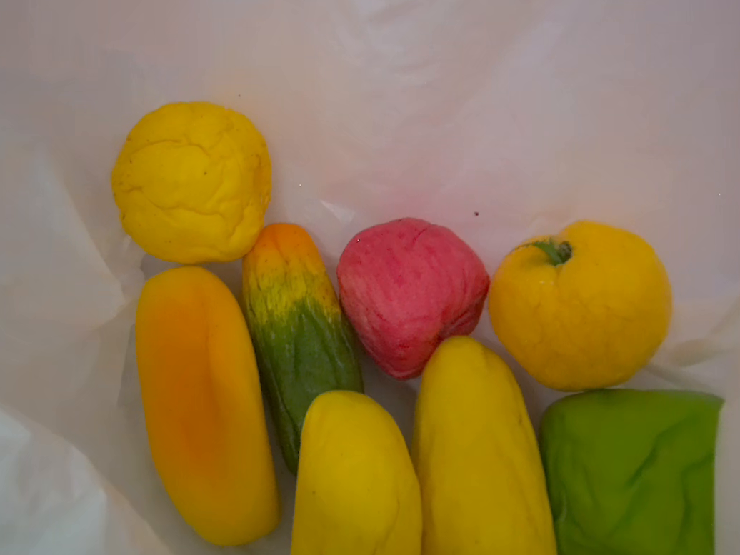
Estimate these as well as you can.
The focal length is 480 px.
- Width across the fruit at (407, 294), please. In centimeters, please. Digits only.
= 6.0
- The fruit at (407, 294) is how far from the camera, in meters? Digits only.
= 0.204
